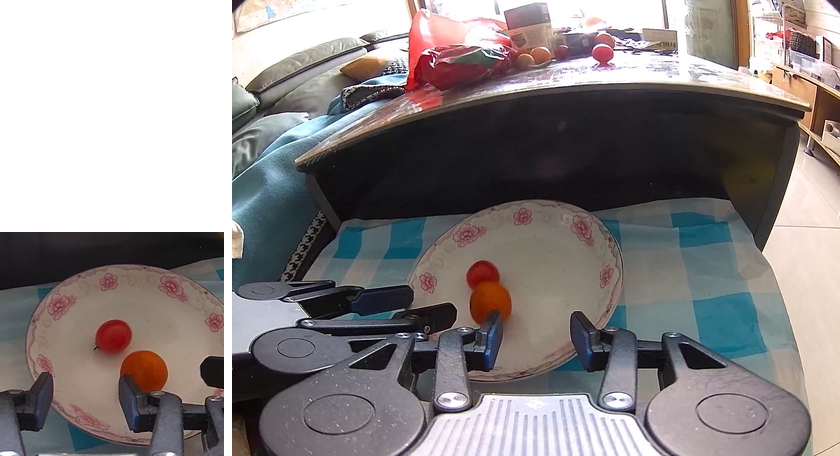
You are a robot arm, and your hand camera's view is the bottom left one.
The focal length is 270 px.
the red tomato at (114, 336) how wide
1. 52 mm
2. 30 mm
2. 30 mm
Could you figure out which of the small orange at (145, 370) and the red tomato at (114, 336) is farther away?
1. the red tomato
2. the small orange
1. the red tomato
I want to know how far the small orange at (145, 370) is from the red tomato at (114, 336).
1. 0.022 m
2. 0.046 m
2. 0.046 m
